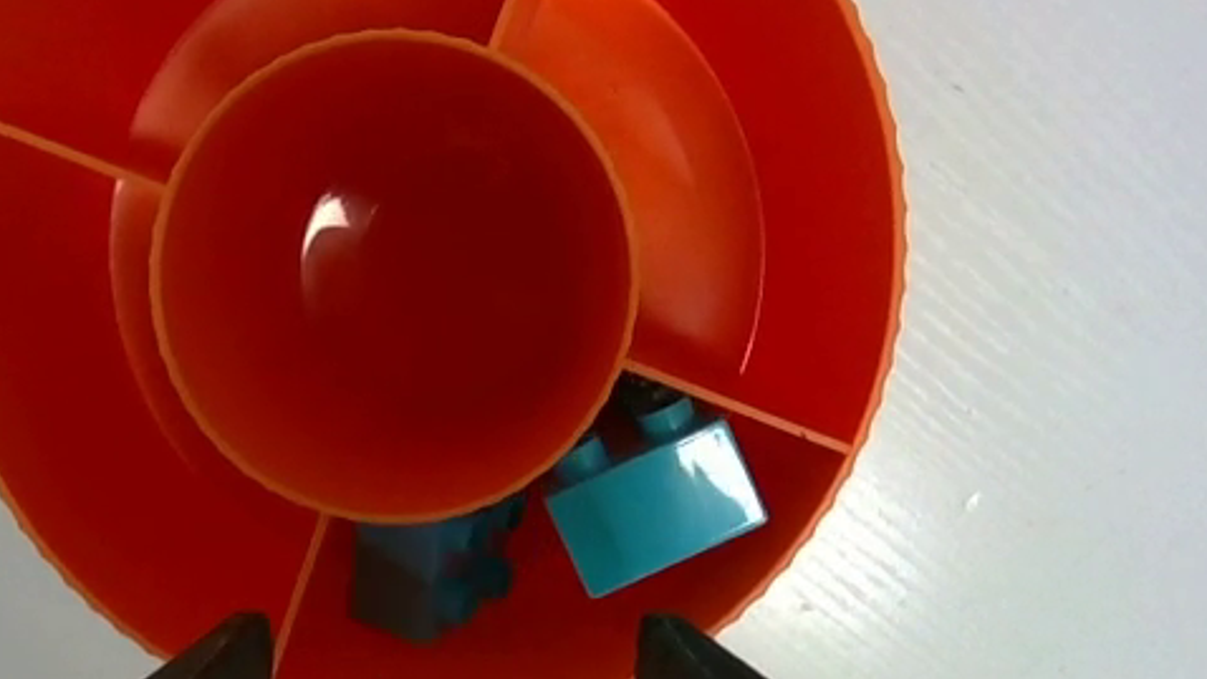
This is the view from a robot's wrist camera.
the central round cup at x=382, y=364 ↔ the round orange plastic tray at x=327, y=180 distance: 3.5cm
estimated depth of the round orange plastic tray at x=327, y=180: 16.8cm
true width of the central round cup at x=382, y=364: 6.0cm
